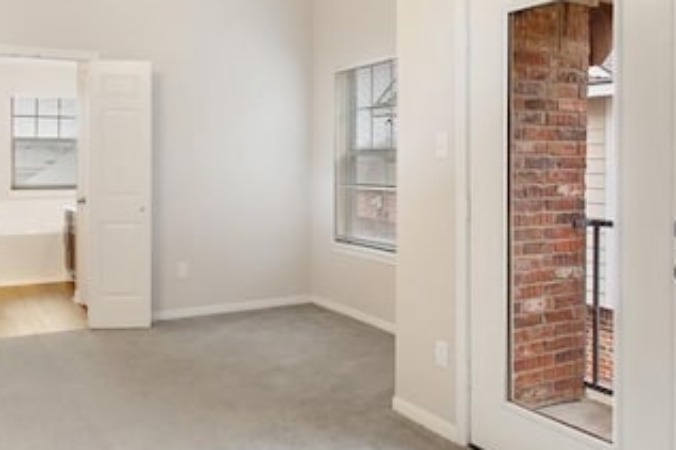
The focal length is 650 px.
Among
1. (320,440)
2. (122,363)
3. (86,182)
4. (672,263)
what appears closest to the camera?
(672,263)

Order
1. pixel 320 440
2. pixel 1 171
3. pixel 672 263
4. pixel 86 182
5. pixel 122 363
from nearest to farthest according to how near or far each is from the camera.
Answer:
pixel 672 263 → pixel 320 440 → pixel 122 363 → pixel 86 182 → pixel 1 171

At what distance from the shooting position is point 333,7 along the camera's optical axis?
220 inches

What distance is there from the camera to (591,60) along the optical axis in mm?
2460

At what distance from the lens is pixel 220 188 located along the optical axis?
556 centimetres

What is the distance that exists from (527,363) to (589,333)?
277mm

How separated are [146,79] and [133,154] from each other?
599mm

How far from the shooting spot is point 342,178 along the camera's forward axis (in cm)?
573

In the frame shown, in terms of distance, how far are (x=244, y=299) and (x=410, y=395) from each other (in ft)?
8.81

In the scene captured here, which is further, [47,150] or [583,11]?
[47,150]

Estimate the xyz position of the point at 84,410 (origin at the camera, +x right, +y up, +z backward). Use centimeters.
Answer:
(-132, -95, -335)

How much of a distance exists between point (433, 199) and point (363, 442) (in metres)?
1.16

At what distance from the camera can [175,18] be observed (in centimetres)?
525

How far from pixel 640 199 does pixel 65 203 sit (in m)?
6.96

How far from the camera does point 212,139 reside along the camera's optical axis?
216 inches

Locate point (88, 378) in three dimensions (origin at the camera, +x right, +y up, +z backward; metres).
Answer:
(-1.50, -0.90, -3.84)

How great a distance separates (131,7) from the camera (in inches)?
199

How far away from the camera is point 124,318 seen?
16.5 ft

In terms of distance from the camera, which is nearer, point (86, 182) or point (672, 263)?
point (672, 263)

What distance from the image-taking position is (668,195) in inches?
84.5

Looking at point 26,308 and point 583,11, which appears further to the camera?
point 26,308

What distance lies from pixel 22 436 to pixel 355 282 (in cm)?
295

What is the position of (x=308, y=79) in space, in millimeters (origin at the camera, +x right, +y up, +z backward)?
(-288, 1351, -5888)
